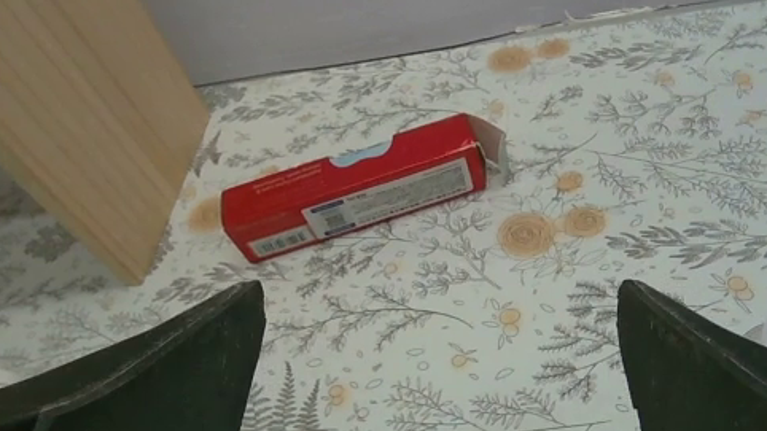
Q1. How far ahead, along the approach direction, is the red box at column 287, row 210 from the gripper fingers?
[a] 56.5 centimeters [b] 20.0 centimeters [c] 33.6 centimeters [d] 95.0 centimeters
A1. b

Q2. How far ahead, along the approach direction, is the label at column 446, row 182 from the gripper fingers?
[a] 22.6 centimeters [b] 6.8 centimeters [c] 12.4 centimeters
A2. a

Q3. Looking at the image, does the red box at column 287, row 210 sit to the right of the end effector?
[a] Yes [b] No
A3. b

